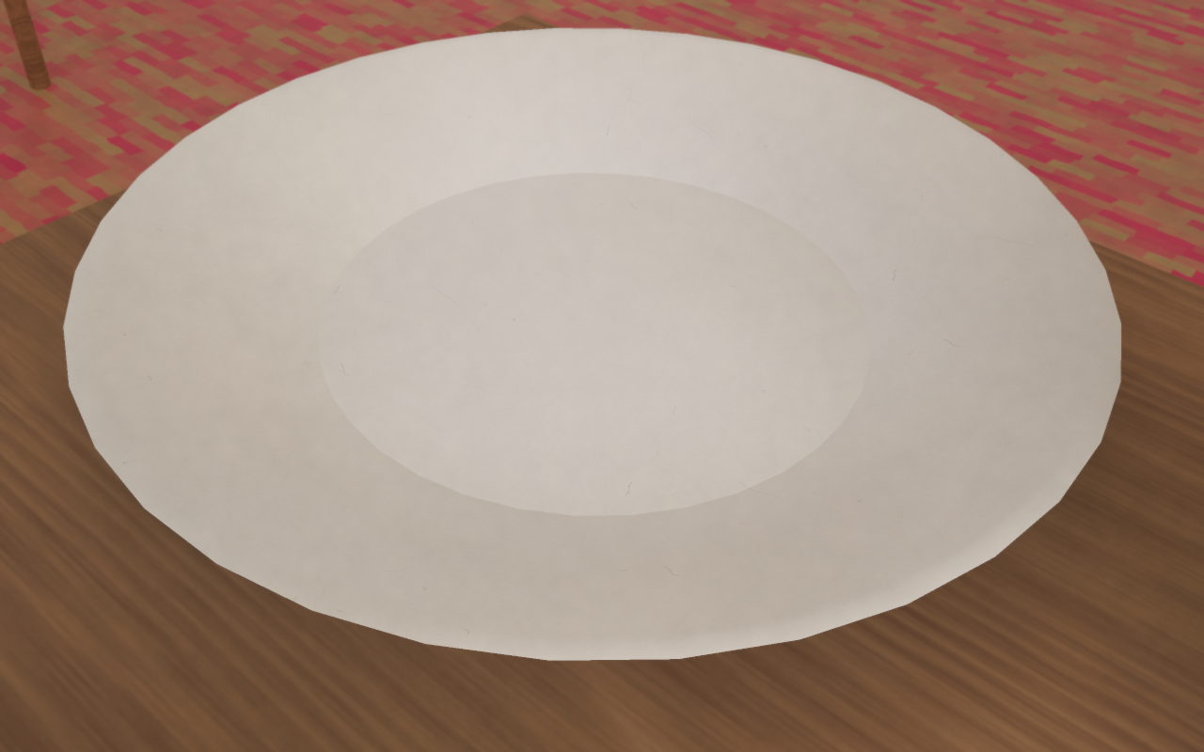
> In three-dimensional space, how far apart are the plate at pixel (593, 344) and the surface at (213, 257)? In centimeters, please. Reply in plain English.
Going straight from the plate at pixel (593, 344) to the surface at (213, 257) covers 7.5 centimetres.
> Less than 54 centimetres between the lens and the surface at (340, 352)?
Yes
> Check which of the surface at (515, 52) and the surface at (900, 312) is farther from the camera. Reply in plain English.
Between the surface at (515, 52) and the surface at (900, 312), the one lying at greater depth is the surface at (515, 52).
